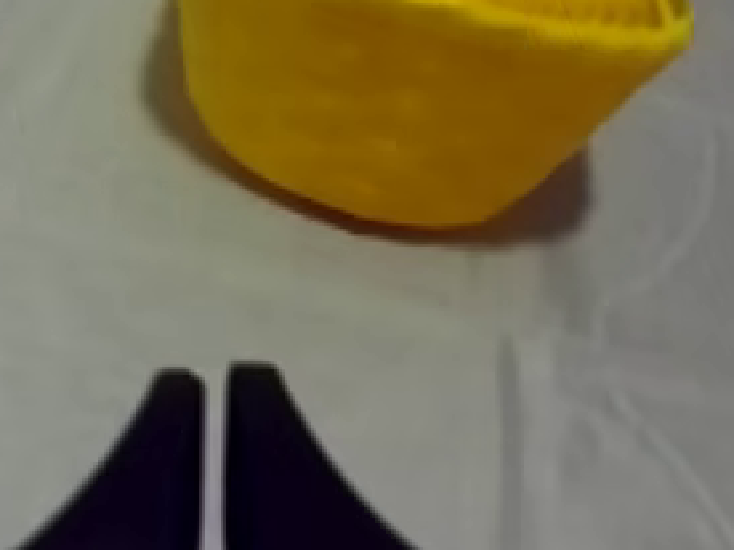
- I need to know if the spot at pixel 658,407 is closer than 20 centimeters to the camera. Write 1 for yes and 0 for no.
= 0
- I need to know if the spot at pixel 519,150 is closer than 20 centimeters to the camera. Write 1 for yes and 0 for no.
= 0
- I need to know if the spot at pixel 538,171 is closer than 70 centimeters to the camera. Write 1 for yes and 0 for no.
= 1
- I need to know if the spot at pixel 9,73 is closer than 61 centimeters to the camera. Write 1 for yes and 0 for no.
= 1
- I need to know if the spot at pixel 373,107 is closer than 60 centimeters to the camera. Write 1 for yes and 0 for no.
= 1
- I need to know if the spot at pixel 192,91 is closer than 70 centimeters to the camera. Write 1 for yes and 0 for no.
= 1
- how far away is the spot at pixel 203,282 from the camera in this shot
Report lengths in cm. Number only.
= 33.3
- How long would a straight line from the spot at pixel 373,107 to the spot at pixel 192,91 be, in cm? Number only.
= 7.8
